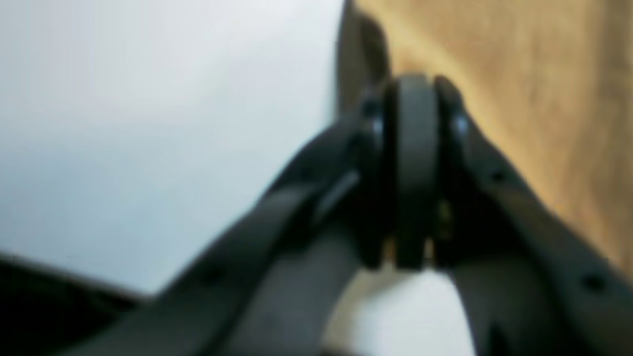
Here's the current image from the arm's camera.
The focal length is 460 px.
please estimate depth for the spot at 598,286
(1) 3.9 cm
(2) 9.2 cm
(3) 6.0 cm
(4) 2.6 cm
(3) 6.0 cm
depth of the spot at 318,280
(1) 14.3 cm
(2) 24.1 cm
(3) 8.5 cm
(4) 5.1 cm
(3) 8.5 cm
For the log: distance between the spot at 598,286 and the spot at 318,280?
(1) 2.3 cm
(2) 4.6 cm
(2) 4.6 cm
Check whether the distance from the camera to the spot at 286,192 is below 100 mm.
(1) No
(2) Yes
(2) Yes
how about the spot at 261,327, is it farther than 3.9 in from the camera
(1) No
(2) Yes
(1) No
